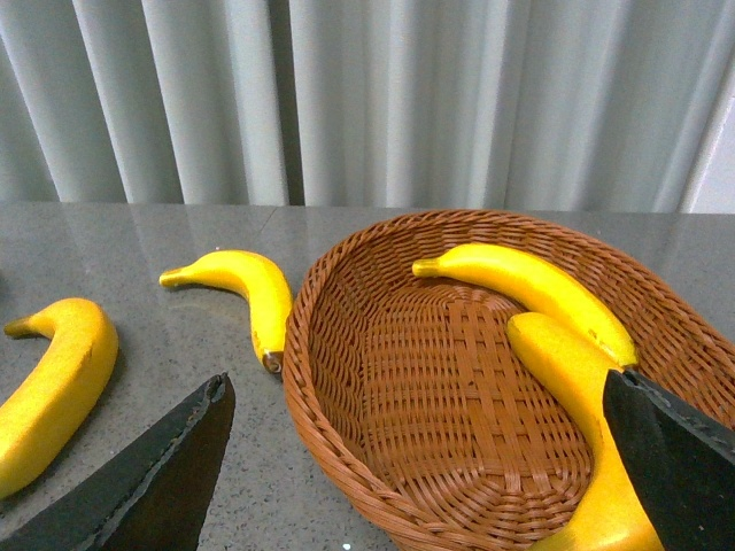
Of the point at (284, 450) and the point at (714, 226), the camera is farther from the point at (714, 226).
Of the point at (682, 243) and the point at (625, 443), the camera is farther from the point at (682, 243).
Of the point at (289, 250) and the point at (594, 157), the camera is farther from the point at (594, 157).
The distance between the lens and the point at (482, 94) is 58 centimeters.
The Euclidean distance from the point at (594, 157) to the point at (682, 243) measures 16 centimeters.
